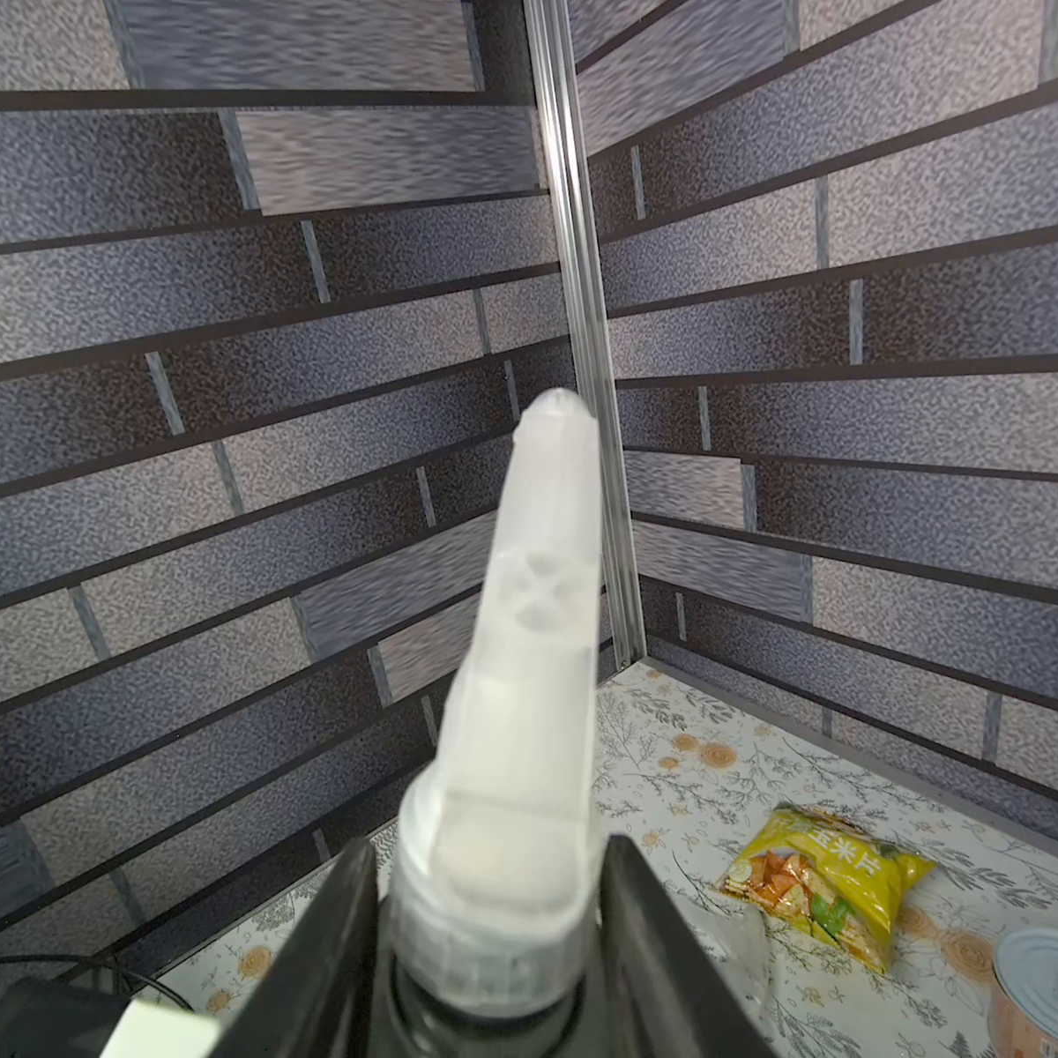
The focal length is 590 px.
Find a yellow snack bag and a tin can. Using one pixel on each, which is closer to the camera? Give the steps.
Yellow snack bag: pixel (830, 879), depth ≈ 48.3 cm
Tin can: pixel (1048, 964), depth ≈ 37.8 cm
Depths: 37.8 < 48.3
Closer: tin can
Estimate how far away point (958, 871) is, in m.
0.504
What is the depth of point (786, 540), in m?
0.669
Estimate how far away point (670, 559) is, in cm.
82.2
